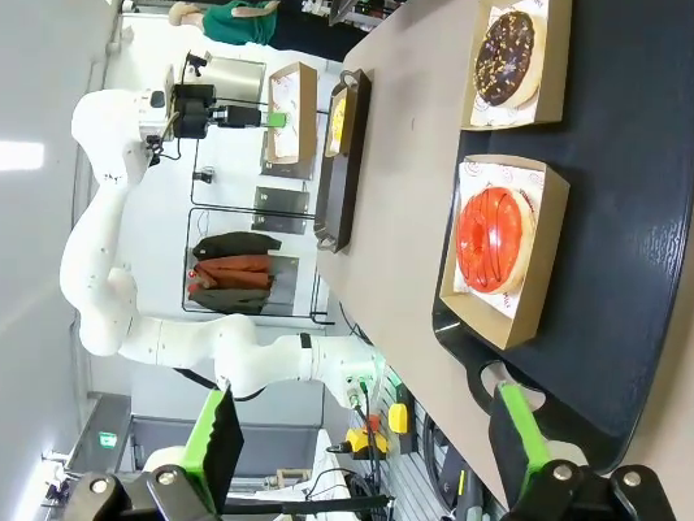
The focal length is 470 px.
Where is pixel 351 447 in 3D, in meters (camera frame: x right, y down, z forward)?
(0.010, 0.437, 1.040)

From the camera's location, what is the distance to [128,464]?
415.4cm

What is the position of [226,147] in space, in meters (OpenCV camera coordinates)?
(-1.148, -1.080, 4.310)

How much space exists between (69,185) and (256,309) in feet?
6.920

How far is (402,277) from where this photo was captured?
671 mm

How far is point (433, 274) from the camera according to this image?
22.55 inches

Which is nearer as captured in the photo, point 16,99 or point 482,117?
point 482,117

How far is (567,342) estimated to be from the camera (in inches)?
12.74

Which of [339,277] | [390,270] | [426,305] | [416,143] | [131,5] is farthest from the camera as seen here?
[131,5]

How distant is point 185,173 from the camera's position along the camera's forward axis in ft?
13.922

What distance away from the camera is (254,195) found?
443.3 centimetres

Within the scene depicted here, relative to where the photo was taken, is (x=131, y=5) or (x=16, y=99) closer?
(x=16, y=99)

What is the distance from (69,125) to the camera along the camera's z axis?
3.343 meters

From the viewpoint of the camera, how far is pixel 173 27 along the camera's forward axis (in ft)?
13.197

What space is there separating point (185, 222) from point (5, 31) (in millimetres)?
2554

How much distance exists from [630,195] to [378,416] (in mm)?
894

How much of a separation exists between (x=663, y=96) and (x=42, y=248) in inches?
152.01

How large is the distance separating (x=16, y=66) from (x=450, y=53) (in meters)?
2.907

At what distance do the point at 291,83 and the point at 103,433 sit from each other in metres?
4.612

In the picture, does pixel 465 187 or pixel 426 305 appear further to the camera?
pixel 426 305

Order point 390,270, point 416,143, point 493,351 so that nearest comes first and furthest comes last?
point 493,351 < point 416,143 < point 390,270

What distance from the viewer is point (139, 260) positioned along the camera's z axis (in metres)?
4.251

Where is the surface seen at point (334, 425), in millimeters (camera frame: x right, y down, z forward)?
(-119, 1556, 4258)
